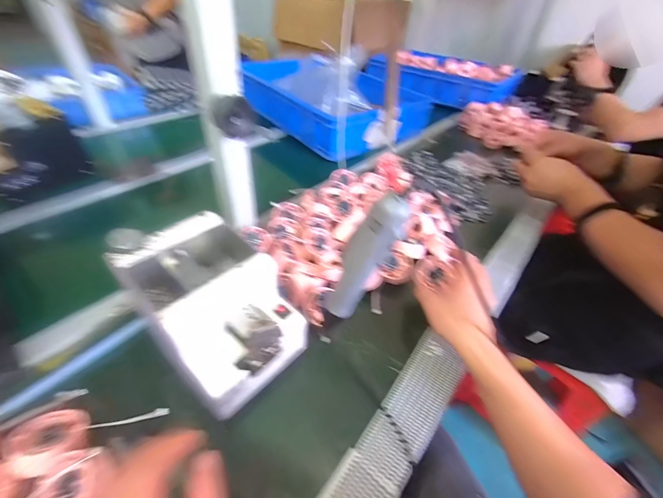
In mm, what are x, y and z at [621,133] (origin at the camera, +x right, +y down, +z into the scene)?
(1026, -410, 1053)

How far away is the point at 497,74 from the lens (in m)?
1.28

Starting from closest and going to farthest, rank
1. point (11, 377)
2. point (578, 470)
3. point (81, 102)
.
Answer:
point (578, 470) < point (11, 377) < point (81, 102)

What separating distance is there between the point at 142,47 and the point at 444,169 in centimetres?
153.9

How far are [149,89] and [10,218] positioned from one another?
0.60 m

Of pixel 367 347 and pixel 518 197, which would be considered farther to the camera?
pixel 518 197

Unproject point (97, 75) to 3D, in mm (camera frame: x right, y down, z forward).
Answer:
(-744, -551, 944)

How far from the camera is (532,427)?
0.977ft

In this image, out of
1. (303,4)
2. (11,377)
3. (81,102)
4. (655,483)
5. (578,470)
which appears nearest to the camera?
(578,470)

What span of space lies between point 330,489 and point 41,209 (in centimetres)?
67.6

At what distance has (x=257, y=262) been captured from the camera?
1.081 ft

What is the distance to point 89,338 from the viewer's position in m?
0.39

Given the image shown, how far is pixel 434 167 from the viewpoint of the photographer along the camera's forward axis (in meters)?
0.82

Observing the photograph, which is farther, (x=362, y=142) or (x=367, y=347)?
(x=362, y=142)

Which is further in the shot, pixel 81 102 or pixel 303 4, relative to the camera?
pixel 303 4

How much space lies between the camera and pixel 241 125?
1.329 feet

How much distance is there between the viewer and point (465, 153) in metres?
0.88

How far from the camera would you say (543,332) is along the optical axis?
66.2 cm

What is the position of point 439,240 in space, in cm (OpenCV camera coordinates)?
(19.6, -1.6, 54.1)

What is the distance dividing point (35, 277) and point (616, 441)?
1729 mm

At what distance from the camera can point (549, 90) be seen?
4.197 ft

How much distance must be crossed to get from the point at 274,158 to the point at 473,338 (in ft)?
2.85

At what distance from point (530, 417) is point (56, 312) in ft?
2.94
